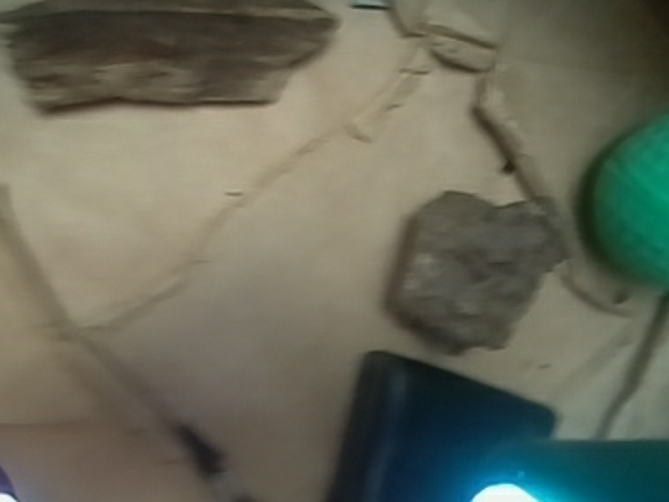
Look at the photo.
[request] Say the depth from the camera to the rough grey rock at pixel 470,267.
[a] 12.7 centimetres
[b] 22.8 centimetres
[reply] a
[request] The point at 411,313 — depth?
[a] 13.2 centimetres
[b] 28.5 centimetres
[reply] a
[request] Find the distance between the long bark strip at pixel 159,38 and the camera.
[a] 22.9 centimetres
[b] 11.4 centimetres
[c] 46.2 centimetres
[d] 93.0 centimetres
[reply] b
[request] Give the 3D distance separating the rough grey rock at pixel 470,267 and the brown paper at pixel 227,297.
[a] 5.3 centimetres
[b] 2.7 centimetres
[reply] a
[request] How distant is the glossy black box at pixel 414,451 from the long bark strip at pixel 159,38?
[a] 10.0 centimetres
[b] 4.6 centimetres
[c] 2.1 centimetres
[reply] a
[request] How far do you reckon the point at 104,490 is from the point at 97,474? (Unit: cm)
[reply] 0.4 centimetres.
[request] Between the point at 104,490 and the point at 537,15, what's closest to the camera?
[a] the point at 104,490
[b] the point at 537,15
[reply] a
